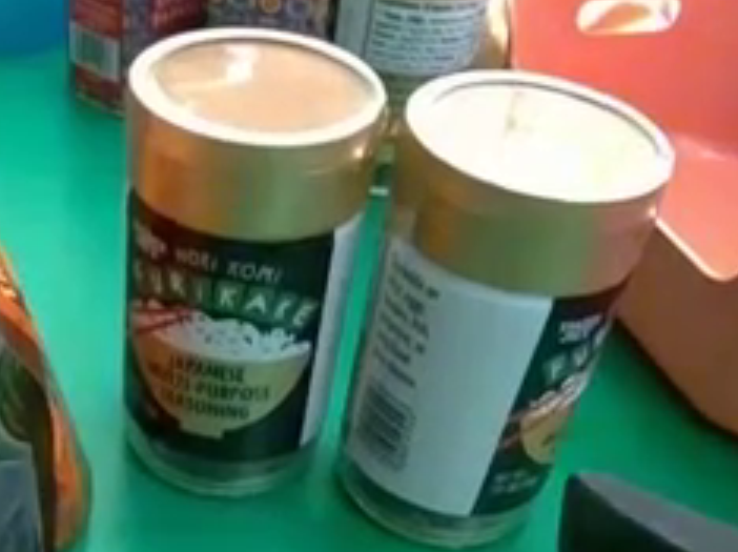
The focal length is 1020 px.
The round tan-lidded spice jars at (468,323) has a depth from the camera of 22.0 cm.
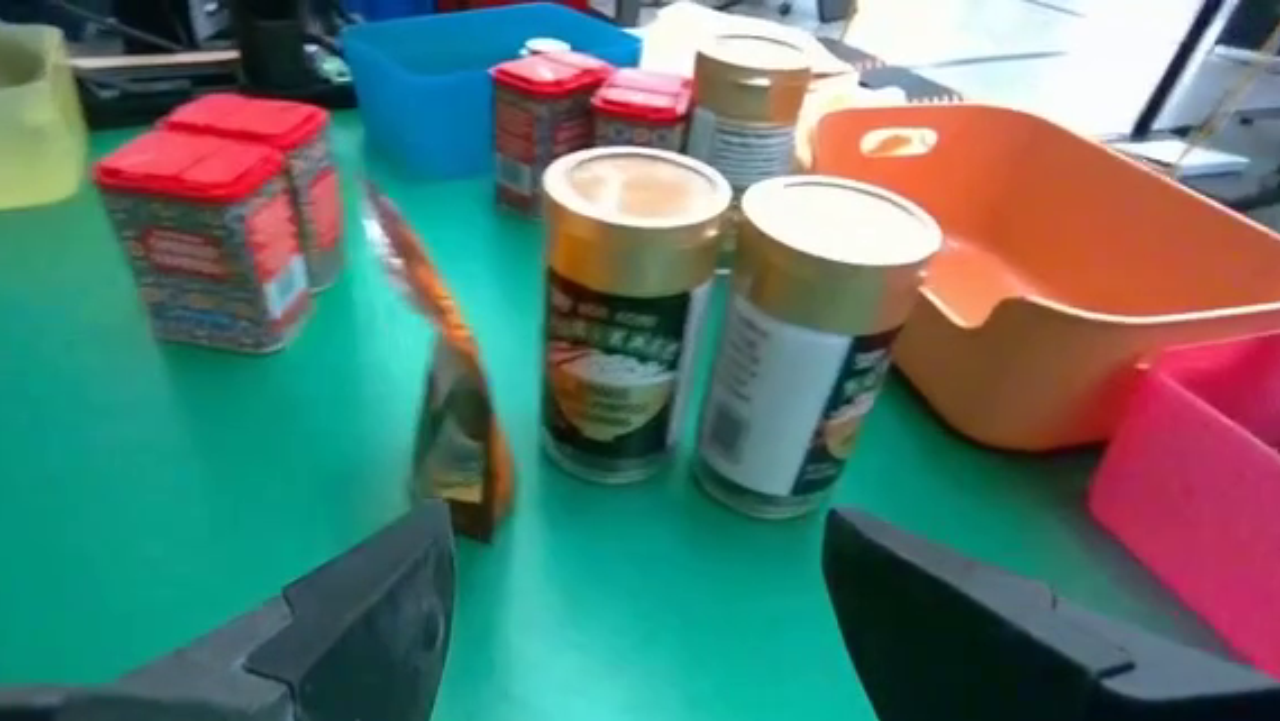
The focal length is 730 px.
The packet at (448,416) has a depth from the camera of 22.4 cm.
